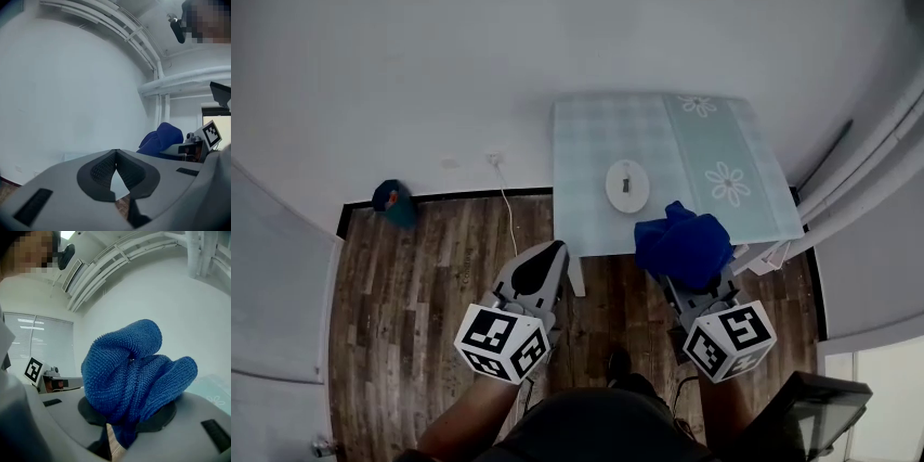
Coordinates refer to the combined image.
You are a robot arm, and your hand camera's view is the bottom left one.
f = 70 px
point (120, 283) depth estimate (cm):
110.6
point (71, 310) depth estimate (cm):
179.9
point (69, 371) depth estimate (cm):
153.3
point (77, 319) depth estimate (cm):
195.2
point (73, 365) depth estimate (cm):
164.0
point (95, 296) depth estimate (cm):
171.5
